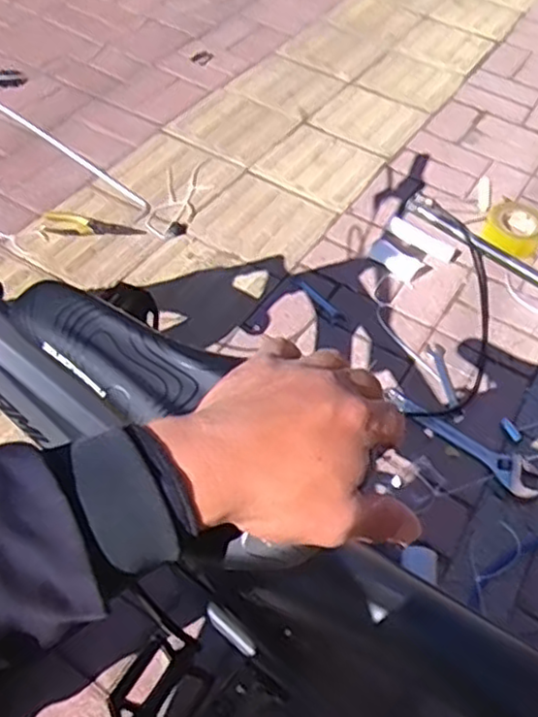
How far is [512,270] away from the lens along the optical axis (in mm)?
1365

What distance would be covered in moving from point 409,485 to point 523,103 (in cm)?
116.3

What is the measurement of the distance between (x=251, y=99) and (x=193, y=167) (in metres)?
0.289

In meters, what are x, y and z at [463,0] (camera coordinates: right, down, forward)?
(0.583, -1.070, 1.989)

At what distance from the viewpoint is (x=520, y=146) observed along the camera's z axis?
161.0 centimetres

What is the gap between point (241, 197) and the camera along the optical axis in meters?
1.440

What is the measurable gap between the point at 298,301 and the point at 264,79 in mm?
729

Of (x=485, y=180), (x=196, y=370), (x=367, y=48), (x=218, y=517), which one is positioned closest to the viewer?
(x=218, y=517)

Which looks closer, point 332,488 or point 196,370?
point 332,488

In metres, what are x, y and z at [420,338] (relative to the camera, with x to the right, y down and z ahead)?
(0.279, -0.038, 1.253)

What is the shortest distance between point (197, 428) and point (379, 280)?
102.1 cm

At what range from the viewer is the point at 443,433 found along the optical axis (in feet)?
3.702

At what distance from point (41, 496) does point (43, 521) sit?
1.1cm

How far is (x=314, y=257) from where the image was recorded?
1.362m

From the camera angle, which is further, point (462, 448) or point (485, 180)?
point (485, 180)

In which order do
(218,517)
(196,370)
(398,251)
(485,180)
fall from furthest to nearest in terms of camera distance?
(485,180) > (398,251) > (196,370) > (218,517)

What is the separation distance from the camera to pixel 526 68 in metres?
1.802

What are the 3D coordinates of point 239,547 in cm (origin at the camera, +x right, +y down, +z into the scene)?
(-1.6, 10.5, 38.8)

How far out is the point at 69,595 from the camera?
29.9 centimetres

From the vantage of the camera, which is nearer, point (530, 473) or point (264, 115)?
point (530, 473)

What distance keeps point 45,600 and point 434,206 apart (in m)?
1.304

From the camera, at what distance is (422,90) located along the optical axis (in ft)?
5.543

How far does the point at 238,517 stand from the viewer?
34.0cm
